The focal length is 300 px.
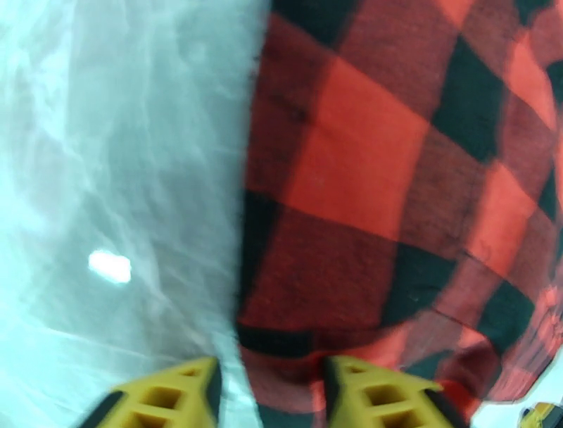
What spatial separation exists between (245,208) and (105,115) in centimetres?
4.4

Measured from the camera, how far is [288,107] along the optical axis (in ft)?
0.225

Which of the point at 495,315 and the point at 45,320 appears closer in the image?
the point at 45,320

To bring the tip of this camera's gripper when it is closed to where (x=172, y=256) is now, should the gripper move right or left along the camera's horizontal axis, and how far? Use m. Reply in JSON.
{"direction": "left", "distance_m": 0.029}

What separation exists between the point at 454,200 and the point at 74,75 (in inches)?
4.62

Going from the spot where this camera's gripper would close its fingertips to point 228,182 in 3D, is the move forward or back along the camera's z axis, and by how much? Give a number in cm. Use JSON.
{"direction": "back", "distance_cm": 1.8}

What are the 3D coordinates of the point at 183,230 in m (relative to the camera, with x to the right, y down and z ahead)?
(-0.023, 0.003, 0.074)

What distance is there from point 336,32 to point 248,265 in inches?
2.61

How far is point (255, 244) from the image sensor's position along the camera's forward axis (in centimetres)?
7.8

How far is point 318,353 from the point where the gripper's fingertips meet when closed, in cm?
1.3

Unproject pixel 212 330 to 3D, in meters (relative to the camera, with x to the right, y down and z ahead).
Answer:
(-0.019, 0.033, 0.084)

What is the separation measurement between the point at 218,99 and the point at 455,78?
7.2 centimetres

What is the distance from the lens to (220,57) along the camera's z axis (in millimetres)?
63

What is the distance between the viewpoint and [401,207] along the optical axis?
7.9cm

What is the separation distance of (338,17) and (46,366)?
0.152 metres

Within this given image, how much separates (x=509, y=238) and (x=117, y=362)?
0.518ft

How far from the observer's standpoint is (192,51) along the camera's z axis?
0.199ft

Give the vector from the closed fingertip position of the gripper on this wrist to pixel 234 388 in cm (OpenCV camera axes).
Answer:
(-1.7, 1.3, 0.4)

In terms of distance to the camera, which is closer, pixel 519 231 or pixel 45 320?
pixel 45 320

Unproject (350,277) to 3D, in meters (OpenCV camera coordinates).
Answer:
(0.022, 0.017, 0.084)

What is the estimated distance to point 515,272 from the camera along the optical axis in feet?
0.320

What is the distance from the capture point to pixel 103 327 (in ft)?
0.250

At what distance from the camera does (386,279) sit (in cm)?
8.5

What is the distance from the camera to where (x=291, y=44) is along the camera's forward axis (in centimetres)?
6.4

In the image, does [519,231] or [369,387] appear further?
[519,231]
